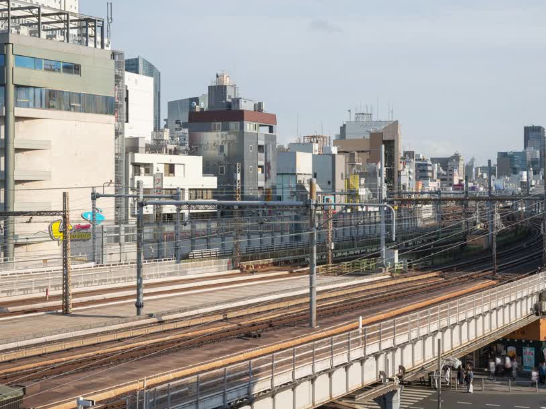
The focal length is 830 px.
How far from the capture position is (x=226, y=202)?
33729mm

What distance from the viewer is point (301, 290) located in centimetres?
4460

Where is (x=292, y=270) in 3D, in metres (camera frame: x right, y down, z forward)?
(1.40, 4.72, 58.90)

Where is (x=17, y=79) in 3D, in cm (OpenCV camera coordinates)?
(-1890, -929, 6278)

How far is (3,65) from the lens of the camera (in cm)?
6236

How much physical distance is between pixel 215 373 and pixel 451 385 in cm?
2595

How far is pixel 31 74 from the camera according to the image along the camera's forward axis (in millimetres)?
63272

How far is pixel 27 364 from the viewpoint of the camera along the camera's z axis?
2524cm

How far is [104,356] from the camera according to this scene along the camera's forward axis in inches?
1050

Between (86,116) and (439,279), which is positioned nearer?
(439,279)

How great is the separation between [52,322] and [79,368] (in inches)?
339

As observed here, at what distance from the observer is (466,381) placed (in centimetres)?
4445

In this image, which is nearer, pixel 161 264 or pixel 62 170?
pixel 161 264

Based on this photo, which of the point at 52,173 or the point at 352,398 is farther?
the point at 52,173

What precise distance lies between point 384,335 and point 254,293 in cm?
1498

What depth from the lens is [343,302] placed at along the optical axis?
4111cm

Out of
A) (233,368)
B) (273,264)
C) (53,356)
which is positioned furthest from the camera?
(273,264)

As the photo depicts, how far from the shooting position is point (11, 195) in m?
63.2

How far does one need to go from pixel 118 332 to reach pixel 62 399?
10366 millimetres

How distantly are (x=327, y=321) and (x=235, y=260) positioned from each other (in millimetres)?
23446

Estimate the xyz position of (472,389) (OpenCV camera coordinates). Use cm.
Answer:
(1049, 978, 4301)

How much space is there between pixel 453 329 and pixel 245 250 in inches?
1559

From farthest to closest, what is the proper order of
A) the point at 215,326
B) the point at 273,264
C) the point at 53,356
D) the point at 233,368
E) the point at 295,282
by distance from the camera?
the point at 273,264 > the point at 295,282 > the point at 215,326 > the point at 53,356 > the point at 233,368
